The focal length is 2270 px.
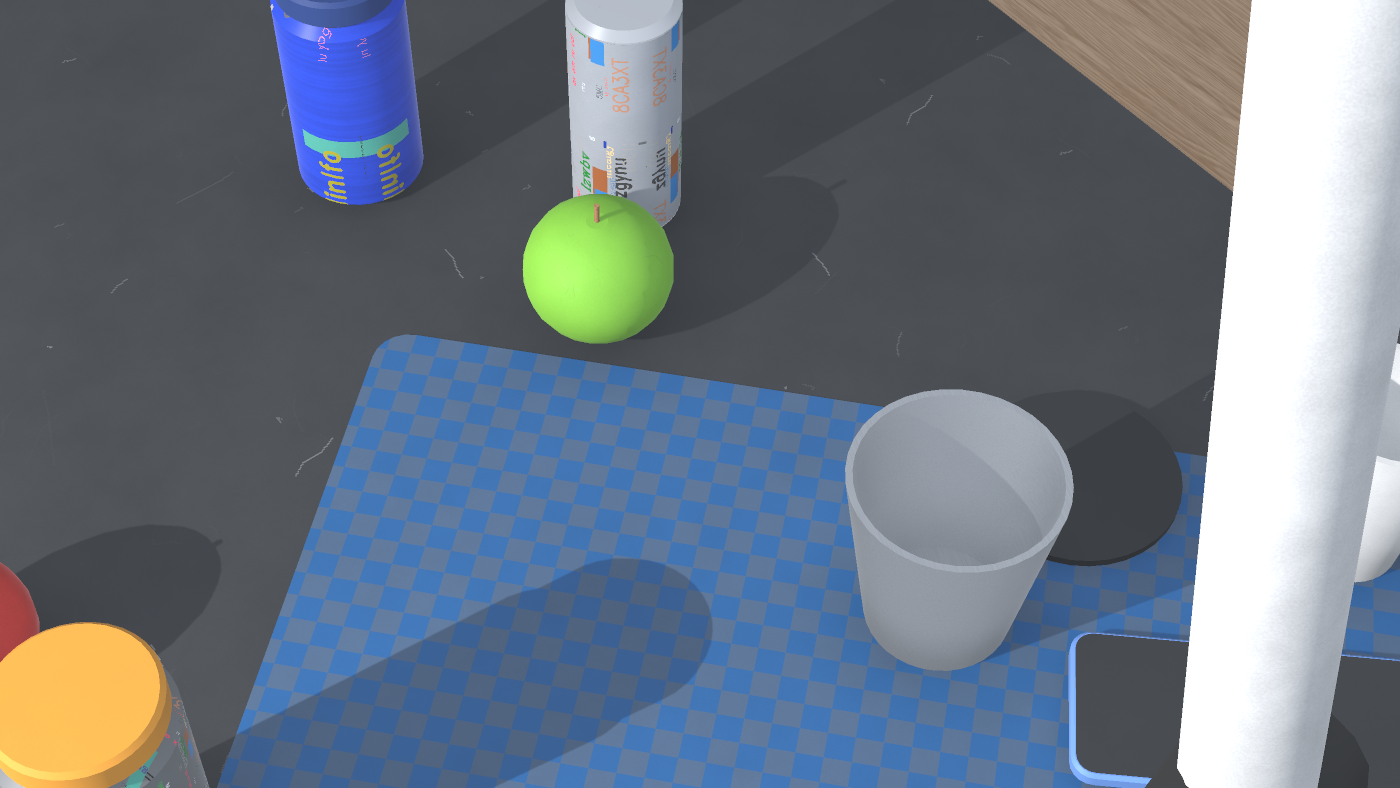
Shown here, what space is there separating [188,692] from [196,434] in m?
0.14

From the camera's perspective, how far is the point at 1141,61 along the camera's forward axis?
8.064 ft

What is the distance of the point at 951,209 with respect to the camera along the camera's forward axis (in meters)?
1.13

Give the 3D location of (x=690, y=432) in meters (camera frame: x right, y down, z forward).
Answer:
(-0.004, 0.018, 1.036)

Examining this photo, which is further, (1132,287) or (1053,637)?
(1132,287)

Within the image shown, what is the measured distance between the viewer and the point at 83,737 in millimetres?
785

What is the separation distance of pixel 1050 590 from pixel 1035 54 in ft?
1.11

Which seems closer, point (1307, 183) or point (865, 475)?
point (1307, 183)

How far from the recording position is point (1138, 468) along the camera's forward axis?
1.02 metres

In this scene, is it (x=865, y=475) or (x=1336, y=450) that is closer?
(x=1336, y=450)

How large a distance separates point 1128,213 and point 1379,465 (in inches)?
9.91

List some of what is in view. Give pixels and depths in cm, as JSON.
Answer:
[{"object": "can", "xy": [626, 100], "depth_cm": 103.5}]

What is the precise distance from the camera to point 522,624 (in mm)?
970

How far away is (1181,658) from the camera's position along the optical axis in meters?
0.95

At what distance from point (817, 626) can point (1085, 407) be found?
0.17m

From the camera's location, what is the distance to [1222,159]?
2367 millimetres

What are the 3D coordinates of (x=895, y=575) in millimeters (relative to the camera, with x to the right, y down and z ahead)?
(77, 72, 898)

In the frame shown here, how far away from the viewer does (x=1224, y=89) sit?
7.980 ft
